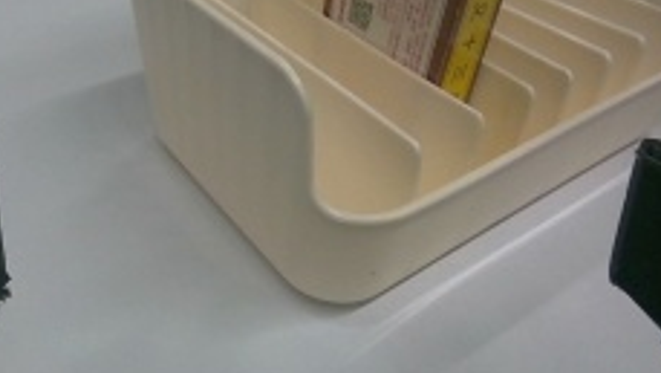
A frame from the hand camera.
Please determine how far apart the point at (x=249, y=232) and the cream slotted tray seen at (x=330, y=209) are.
5.6 cm
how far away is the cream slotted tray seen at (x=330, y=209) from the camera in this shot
17.7 cm
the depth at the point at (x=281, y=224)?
20.0 cm
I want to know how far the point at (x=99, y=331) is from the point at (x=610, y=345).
16.9 cm
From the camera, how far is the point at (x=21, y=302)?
20.4 cm
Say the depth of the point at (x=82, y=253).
22.3 cm
